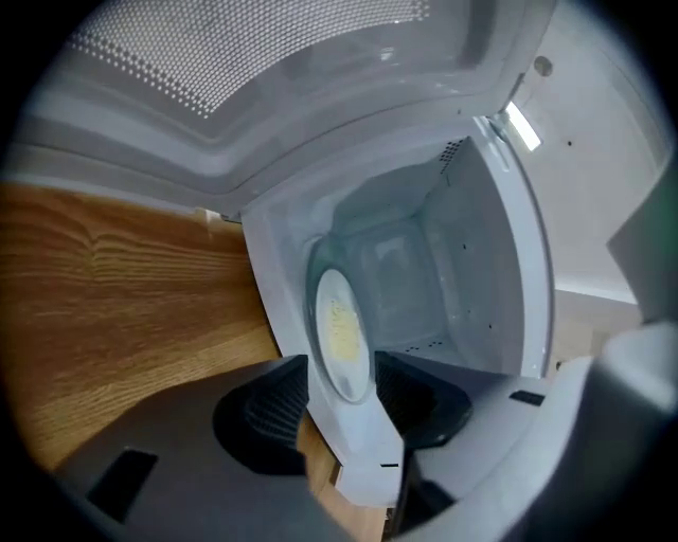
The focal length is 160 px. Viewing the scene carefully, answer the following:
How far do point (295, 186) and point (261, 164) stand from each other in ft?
0.109

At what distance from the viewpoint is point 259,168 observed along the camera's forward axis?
0.085 metres

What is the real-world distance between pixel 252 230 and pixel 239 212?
2.1 cm

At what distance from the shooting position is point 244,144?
0.227ft

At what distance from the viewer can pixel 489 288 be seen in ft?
0.526

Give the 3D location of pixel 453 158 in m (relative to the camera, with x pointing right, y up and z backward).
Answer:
(0.100, 0.105, -0.106)

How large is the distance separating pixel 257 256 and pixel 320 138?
0.333 feet

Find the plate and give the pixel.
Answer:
(342, 332)

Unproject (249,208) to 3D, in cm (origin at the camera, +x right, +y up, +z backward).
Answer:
(-7.7, 5.7, -11.8)

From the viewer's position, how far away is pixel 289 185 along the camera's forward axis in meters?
0.110

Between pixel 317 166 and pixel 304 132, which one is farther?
pixel 317 166

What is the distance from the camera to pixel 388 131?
0.258ft

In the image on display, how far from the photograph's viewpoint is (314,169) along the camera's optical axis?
10.3 cm

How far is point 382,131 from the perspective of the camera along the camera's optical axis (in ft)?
0.257

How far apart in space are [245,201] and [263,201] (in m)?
0.014

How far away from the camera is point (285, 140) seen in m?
0.074
